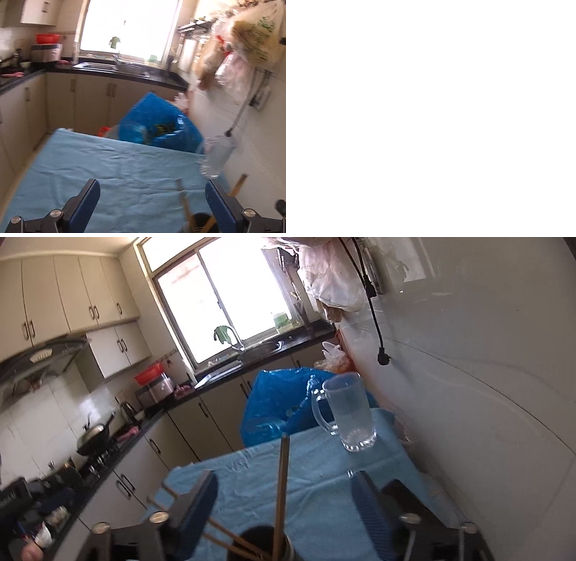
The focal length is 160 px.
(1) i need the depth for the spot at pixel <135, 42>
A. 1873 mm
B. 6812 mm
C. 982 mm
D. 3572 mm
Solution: A
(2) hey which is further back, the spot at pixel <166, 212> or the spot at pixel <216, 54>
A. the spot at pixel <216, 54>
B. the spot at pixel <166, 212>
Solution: A
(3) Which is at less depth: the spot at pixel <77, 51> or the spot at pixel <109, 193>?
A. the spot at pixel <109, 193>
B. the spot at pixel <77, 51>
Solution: A
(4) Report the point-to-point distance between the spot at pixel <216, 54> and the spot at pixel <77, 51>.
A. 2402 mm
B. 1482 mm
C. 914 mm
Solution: B
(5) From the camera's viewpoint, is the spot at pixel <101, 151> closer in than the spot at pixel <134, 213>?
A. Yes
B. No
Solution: B
